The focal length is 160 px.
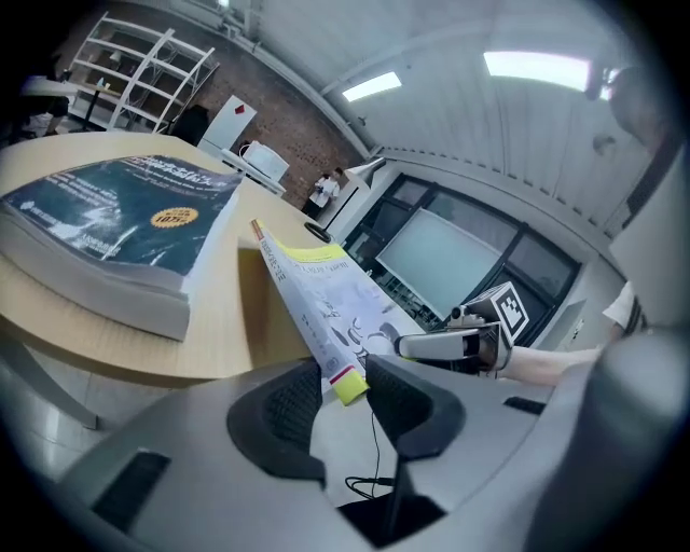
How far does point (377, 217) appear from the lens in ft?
11.07

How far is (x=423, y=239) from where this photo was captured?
2536mm

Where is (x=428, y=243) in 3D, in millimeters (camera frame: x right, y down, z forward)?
(1382, -553, 2460)

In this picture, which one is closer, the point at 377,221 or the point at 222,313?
the point at 222,313

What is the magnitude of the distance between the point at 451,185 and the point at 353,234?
2177 millimetres

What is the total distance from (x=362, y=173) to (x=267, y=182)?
1414 mm

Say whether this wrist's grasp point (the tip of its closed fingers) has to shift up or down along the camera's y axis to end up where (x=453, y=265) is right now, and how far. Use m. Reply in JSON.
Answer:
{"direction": "up", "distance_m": 0.216}

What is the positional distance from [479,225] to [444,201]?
789 millimetres

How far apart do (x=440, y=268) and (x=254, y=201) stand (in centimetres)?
247.5

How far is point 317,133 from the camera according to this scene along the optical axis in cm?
283.9

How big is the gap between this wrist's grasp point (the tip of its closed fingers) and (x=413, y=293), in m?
2.56

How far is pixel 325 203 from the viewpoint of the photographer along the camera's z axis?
339.2 centimetres

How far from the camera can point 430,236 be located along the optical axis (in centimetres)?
246.0

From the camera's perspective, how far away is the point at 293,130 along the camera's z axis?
2623 mm

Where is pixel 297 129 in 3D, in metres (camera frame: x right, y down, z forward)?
(-0.968, -3.054, 2.634)

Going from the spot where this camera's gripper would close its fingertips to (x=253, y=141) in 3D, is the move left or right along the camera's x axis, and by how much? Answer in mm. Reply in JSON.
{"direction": "left", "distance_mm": 1042}

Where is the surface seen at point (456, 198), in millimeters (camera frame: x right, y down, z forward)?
(1958, -1358, 2347)

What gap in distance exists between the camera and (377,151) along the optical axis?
3.26 m

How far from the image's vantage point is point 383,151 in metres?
3.23

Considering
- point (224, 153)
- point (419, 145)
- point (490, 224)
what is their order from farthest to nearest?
point (419, 145), point (490, 224), point (224, 153)

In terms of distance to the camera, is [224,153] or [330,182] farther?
[330,182]

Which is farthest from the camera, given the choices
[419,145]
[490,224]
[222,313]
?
[419,145]

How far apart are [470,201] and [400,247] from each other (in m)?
1.46

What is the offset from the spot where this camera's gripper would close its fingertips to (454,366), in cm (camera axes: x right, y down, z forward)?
(12.3, 5.2, 4.8)

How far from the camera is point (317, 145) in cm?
301.1

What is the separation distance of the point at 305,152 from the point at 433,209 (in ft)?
9.57
